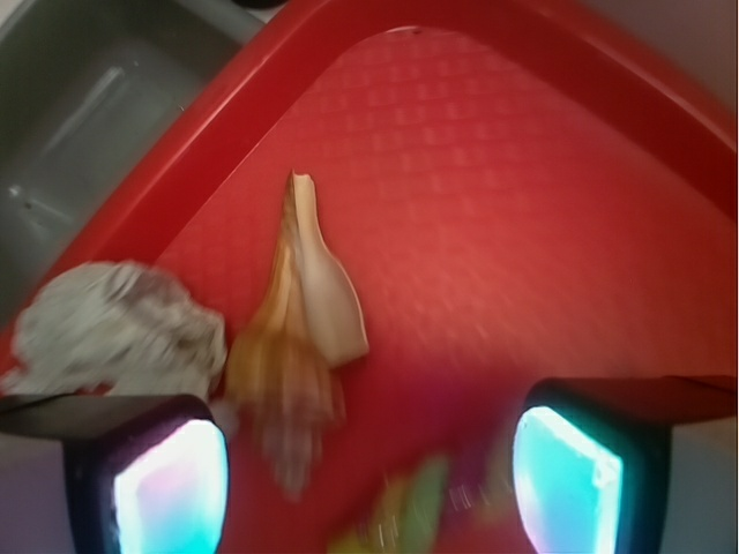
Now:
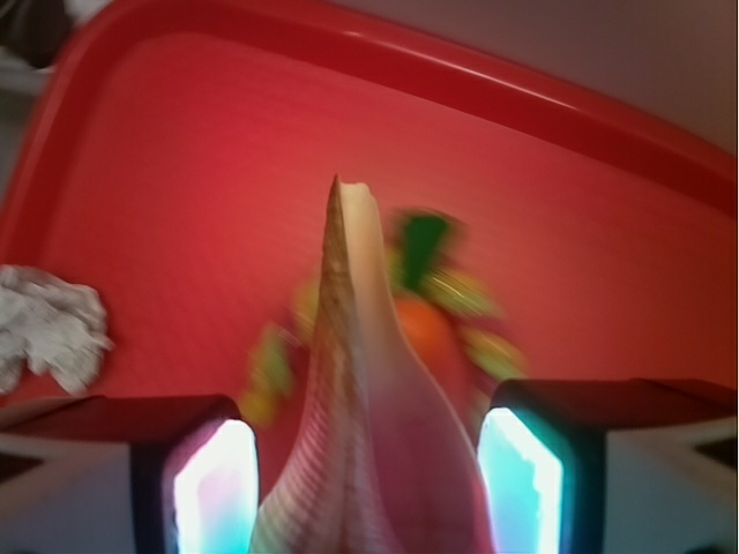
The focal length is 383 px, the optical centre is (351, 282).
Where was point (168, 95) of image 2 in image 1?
[398, 82]
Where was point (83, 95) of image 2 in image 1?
[292, 43]
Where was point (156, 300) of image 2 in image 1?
hidden
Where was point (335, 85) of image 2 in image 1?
[620, 148]
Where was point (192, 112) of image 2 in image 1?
[424, 114]
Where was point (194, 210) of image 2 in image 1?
[386, 238]
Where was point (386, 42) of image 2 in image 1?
[706, 122]
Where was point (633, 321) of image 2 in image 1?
out of view
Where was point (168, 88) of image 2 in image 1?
[401, 74]
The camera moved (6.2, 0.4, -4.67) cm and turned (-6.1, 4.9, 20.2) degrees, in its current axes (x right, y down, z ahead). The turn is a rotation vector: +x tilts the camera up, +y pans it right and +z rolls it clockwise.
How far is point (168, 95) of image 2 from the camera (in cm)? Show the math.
In image 1: (398, 82)
Lens distortion: too large to triangulate
Depth by eye ~ 16.7 cm
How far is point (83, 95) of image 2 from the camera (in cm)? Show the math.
In image 1: (292, 43)
Lens distortion: too large to triangulate
Depth by eye ~ 16.3 cm
